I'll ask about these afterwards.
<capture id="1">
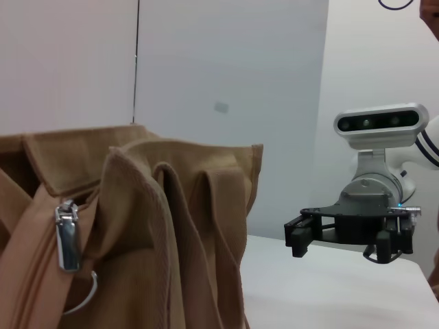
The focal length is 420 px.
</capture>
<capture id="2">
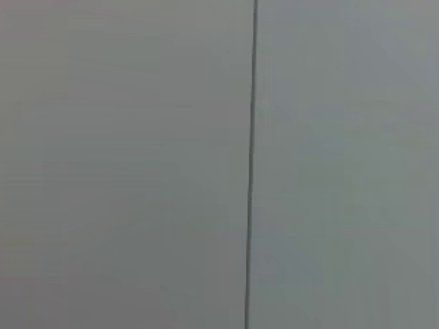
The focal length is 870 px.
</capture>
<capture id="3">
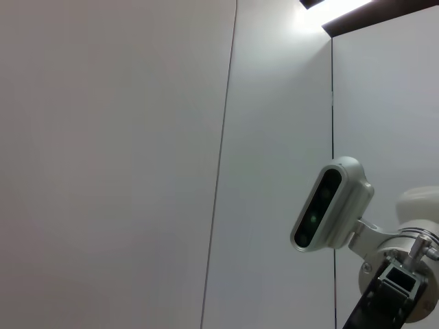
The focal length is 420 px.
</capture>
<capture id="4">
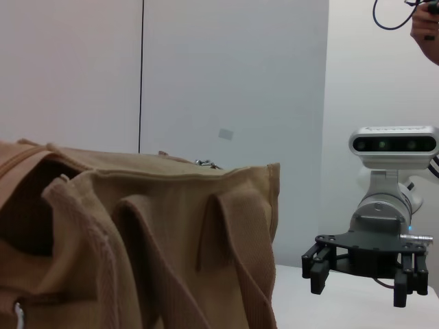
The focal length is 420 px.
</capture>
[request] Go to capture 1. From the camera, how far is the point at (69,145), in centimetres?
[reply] That's 24.2 cm.
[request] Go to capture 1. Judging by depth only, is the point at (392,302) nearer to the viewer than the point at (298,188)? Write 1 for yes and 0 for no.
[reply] 1
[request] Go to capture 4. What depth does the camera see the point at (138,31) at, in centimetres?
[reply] Close to 93.3 cm.
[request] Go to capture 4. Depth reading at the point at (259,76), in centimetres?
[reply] 90.6 cm from the camera.
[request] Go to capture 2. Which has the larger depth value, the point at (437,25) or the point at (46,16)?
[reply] Farther: the point at (437,25)
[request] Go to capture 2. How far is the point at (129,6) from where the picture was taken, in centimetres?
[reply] The camera is 59.9 cm from the point at (129,6).
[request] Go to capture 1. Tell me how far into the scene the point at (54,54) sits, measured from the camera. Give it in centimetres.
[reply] 67.8 cm.
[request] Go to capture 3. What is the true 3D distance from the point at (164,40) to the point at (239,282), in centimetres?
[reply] I get 41.5 cm.
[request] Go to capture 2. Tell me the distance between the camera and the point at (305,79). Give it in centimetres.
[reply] The depth is 73.8 cm.
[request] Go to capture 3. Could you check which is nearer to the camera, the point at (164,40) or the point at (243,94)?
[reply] Looks like the point at (164,40).
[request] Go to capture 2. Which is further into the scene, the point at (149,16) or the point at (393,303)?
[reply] The farther one is the point at (393,303).
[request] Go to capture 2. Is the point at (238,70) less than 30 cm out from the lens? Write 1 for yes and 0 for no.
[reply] 0
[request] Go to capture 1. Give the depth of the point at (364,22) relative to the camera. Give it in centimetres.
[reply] Around 159.0 cm.
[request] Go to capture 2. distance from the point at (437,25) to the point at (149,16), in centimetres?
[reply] It comes to 41.3 cm.
